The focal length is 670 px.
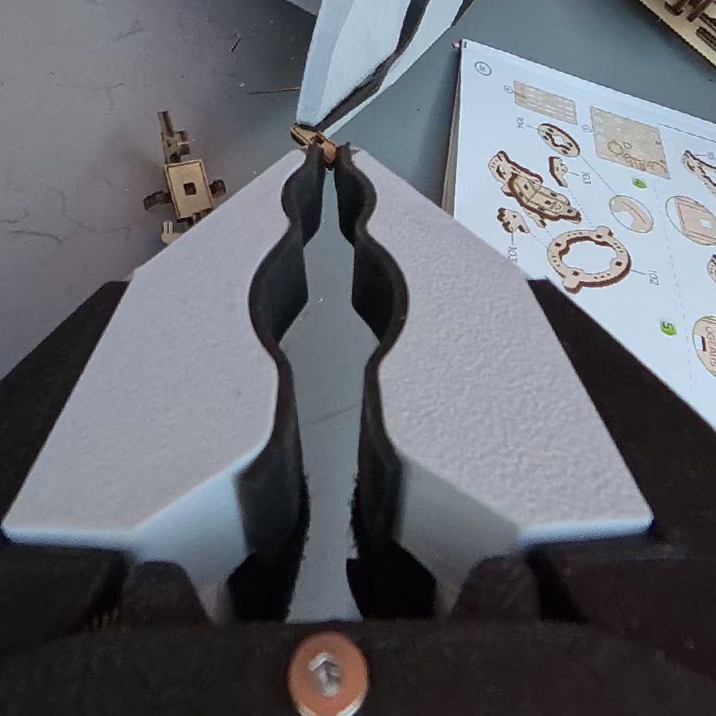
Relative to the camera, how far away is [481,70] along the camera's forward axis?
0.220 meters

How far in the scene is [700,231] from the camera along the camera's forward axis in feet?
0.707

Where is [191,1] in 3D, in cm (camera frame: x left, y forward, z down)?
(5.6, 20.1, -11.9)

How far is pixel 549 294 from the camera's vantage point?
0.094 metres

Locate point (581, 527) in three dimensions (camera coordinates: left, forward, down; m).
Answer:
(-0.021, 0.070, 0.015)

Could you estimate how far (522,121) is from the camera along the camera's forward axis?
21.6cm

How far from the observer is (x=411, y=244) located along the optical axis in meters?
0.102

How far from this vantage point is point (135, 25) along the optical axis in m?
0.193

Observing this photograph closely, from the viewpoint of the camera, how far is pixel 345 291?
18.7cm

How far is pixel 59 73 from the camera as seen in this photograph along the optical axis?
18.1 cm

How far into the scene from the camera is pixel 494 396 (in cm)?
8.1

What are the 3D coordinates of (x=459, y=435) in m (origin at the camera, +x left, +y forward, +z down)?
(-0.011, 0.077, 0.007)
